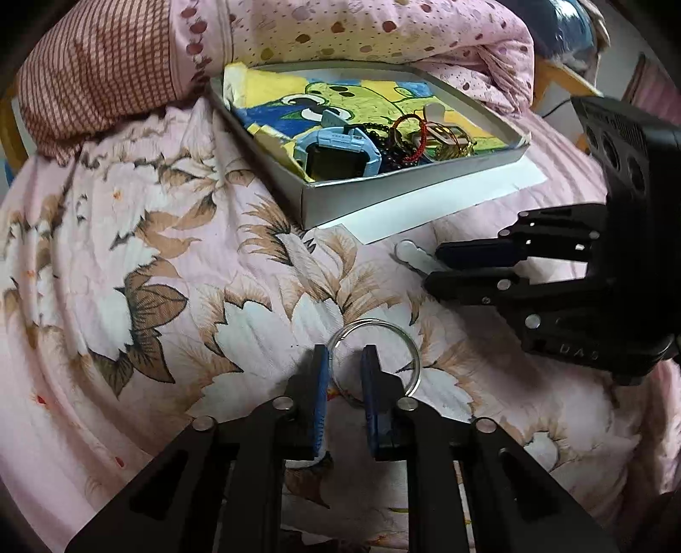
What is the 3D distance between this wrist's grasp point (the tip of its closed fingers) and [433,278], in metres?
0.065

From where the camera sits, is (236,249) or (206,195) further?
(206,195)

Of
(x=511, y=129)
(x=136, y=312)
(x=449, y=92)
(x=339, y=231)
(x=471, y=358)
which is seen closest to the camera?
(x=136, y=312)

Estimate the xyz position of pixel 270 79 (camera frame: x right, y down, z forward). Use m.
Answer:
(-0.086, -0.253, 0.236)

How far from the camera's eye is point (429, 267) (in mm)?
150

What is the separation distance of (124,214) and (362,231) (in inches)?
6.65

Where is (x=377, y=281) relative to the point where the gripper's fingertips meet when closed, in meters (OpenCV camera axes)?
(0.020, -0.038, 0.011)

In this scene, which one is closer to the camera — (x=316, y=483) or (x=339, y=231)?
(x=316, y=483)

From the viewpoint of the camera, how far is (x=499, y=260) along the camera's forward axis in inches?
5.34

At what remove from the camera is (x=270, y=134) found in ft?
0.385

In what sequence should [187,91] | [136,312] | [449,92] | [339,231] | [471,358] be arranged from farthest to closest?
[449,92] > [187,91] > [339,231] > [471,358] > [136,312]

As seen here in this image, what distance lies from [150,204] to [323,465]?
19.2cm

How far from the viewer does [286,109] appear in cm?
22.7

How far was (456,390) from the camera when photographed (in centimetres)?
11.5

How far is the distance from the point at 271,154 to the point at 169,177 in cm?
10.1

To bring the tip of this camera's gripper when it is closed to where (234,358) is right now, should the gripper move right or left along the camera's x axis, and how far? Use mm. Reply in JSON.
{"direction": "left", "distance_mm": 47}

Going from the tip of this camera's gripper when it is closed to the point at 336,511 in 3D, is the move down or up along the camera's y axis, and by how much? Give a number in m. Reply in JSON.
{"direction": "down", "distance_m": 0.056}

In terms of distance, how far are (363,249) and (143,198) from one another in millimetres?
166

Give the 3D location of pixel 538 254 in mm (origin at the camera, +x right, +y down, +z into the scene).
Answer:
(125, -21, 131)

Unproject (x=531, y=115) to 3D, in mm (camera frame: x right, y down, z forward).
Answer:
(452, -408, 396)

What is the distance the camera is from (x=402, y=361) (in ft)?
0.395

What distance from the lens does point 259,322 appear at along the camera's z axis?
0.376ft

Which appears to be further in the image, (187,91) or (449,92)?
(449,92)

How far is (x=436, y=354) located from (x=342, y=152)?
0.125 metres

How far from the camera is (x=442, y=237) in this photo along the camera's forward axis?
0.168 meters

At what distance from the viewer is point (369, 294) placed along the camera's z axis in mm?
137

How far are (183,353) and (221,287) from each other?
0.037m
